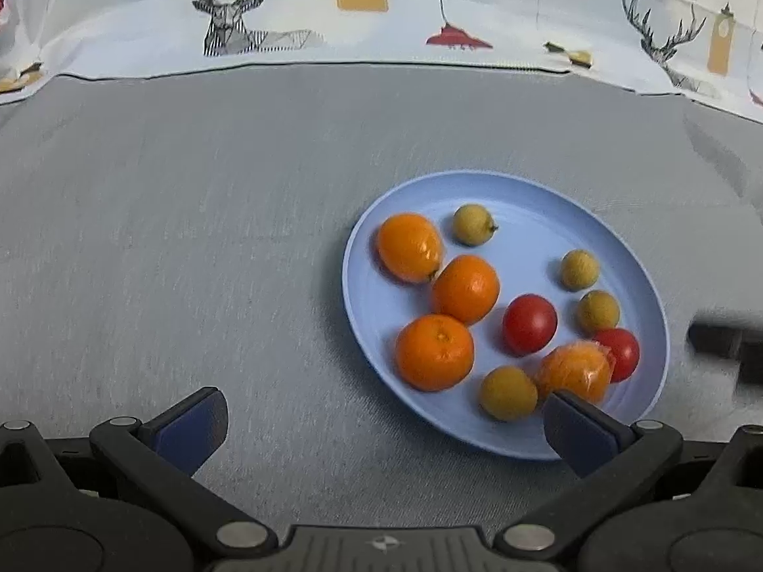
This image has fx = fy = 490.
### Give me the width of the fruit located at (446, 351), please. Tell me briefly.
The width of the fruit located at (446, 351) is 4.0 centimeters.

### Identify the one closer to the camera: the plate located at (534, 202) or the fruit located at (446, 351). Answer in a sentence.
Measured from the camera, the closer of the plate located at (534, 202) and the fruit located at (446, 351) is the fruit.

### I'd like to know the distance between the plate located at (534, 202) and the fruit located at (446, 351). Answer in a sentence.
Going straight from the plate located at (534, 202) to the fruit located at (446, 351) covers 15.0 centimeters.

